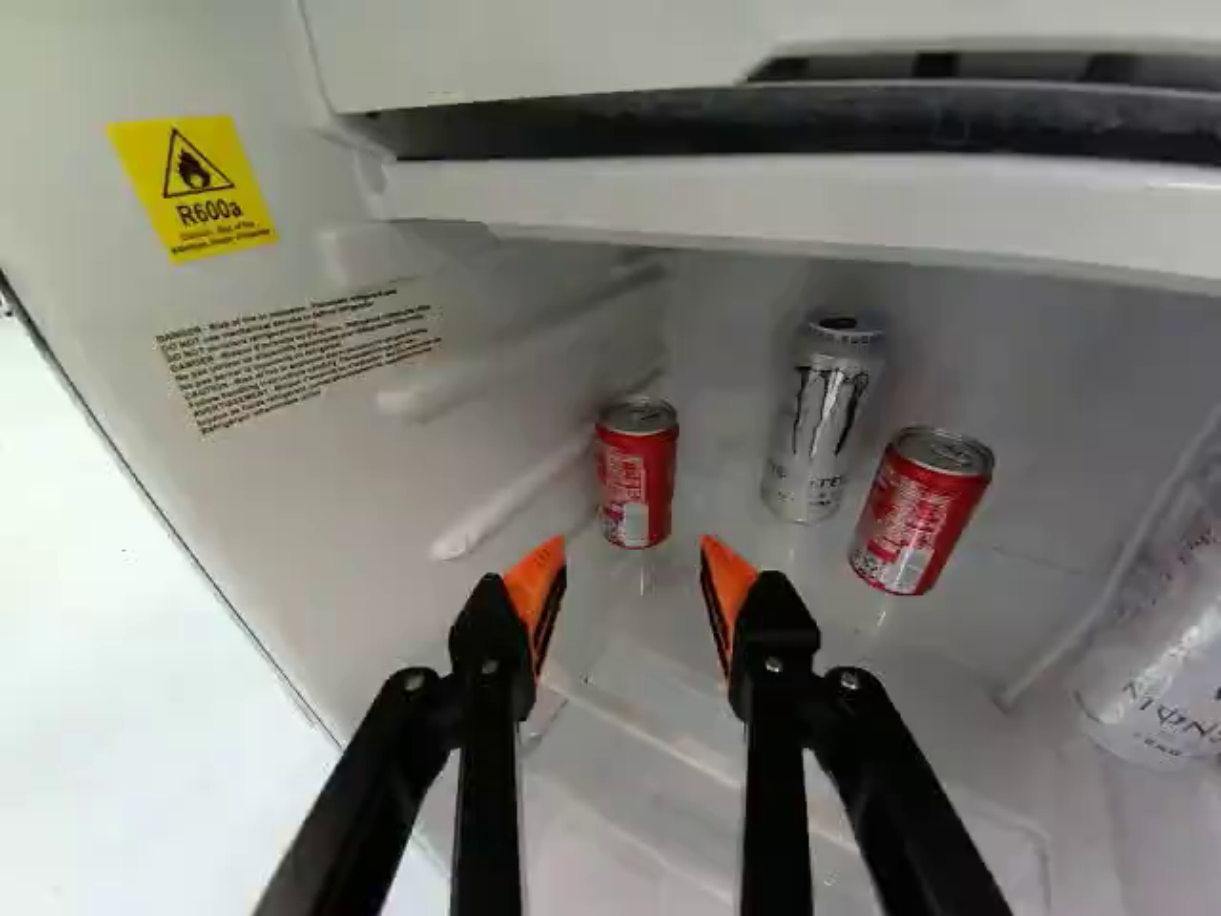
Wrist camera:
Operator: Going sideways from the right border of the picture to the taller silver can at pixel 821,422, would the path cross the red can at pixel 634,476's horizontal position?
Robot: no
Operator: If every pixel's x is replaced by the image width minus x, which side of the taller silver can at pixel 821,422 does the red can at pixel 634,476 land on, right or left?
Robot: right
